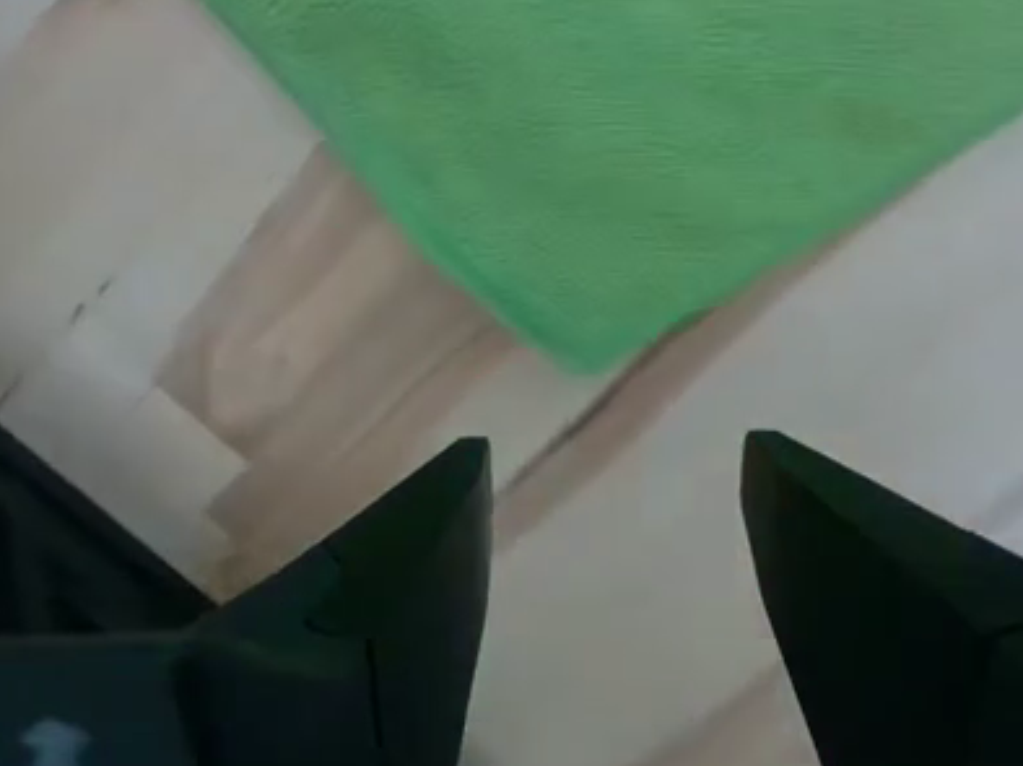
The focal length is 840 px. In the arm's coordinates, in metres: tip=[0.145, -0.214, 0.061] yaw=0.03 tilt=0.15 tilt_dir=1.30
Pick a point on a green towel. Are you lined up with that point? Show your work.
Green towel: pixel (634, 55)
Where the gripper would land: (569, 345)
Offset right in the picture ≈ 0.013 m
Offset up in the picture ≈ 0.059 m
Picture right, in the arm's axes = (cos(yaw), sin(yaw)) = (cos(0.03), sin(0.03)) = (1.000, 0.030)
Picture up, in the arm's axes = (-sin(yaw), cos(yaw)) = (-0.030, 1.000)
Move = offset right × picture right + offset up × picture up = 0.013 × (1.000, 0.030) + 0.059 × (-0.030, 1.000) = (0.011, 0.059) m
Goal = tip + move = (0.145, -0.214) + (0.011, 0.059) = (0.156, -0.155) m
Distance to move = √(0.011² + 0.059²) = 0.060 m
Lined up (within 0.02 m)? 0.060 ≥ 0.02, so no
